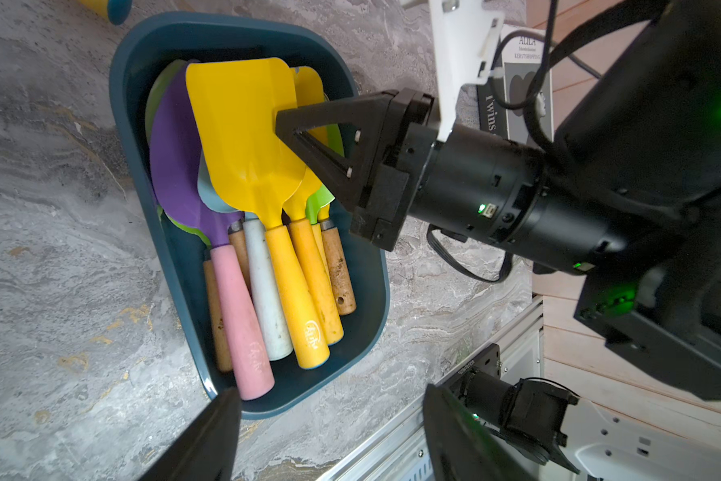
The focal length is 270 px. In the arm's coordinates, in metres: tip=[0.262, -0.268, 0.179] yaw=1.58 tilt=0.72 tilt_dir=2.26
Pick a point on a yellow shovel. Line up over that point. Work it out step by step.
Yellow shovel: pixel (241, 130)
Spot straight below the gripper: (240, 316)
Offset right in the image ~ -0.002 m
Offset up in the image ~ 0.113 m
Image right, in the arm's axes = (cos(yaw), sin(yaw)) = (cos(1.58), sin(1.58)) = (-0.009, 1.000)
Image up, in the arm's axes = (-sin(yaw), cos(yaw)) = (-1.000, -0.009)
Move = offset right * image right + offset up * image up = -0.002 * (-0.009, 1.000) + 0.113 * (-1.000, -0.009) = (-0.113, -0.003) m
New position = tip + move = (0.262, -0.268) + (-0.113, -0.003) = (0.149, -0.271) m
Length of the move = sqrt((-0.113)**2 + (-0.003)**2) = 0.113 m
Already lined up (within 0.02 m)? 0.113 >= 0.02, so no
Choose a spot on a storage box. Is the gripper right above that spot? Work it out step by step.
Storage box: pixel (376, 285)
Spot straight below the gripper: (240, 316)
Offset right in the image ~ 0.124 m
Offset up in the image ~ 0.007 m
Image right, in the arm's axes = (cos(yaw), sin(yaw)) = (cos(1.58), sin(1.58)) = (-0.009, 1.000)
Image up, in the arm's axes = (-sin(yaw), cos(yaw)) = (-1.000, -0.009)
Move = offset right * image right + offset up * image up = 0.124 * (-0.009, 1.000) + 0.007 * (-1.000, -0.009) = (-0.008, 0.124) m
New position = tip + move = (0.262, -0.268) + (-0.008, 0.124) = (0.254, -0.144) m
Length of the move = sqrt((-0.008)**2 + 0.124**2) = 0.124 m
Lined up (within 0.02 m)? 0.124 >= 0.02, so no
